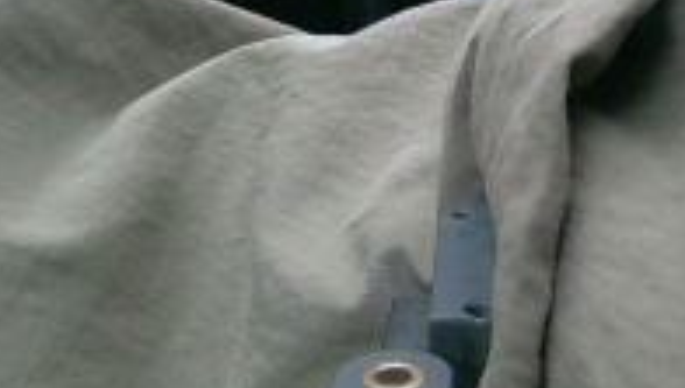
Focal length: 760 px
The depth of point x=15, y=204 is 162 mm.
Checking point x=200, y=368 against point x=449, y=281, the farther from the camera turns out to be point x=200, y=368.
Relative to the camera, point x=644, y=166 sits at a depth of 66 mm.
Weighing point x=609, y=138 against point x=270, y=176 for camera distance, the nearer is point x=609, y=138.
